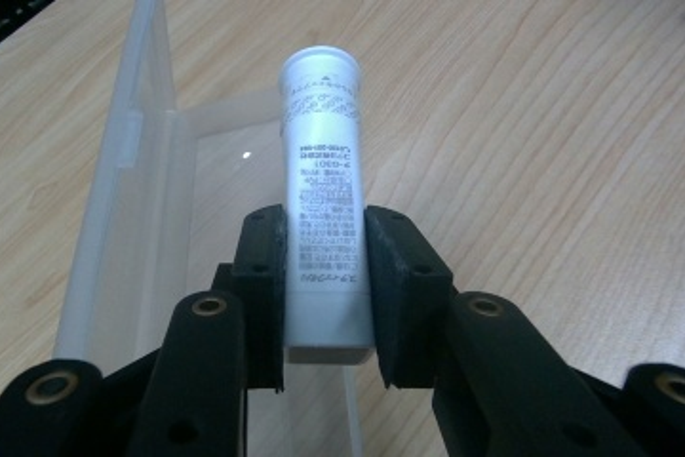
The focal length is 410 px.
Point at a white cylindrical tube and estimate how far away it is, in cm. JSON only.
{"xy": [328, 315], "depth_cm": 9.0}
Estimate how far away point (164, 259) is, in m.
0.189
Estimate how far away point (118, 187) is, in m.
0.103
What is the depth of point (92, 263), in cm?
9.3
